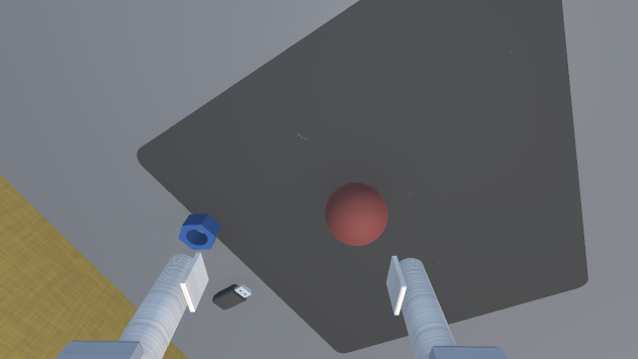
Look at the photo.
the nut at pixel (198, 237) depth (from camera)	22 cm
est. distance pixel (605, 75) to the plug at pixel (232, 296)	32 cm
pixel (455, 207) z-depth	20 cm
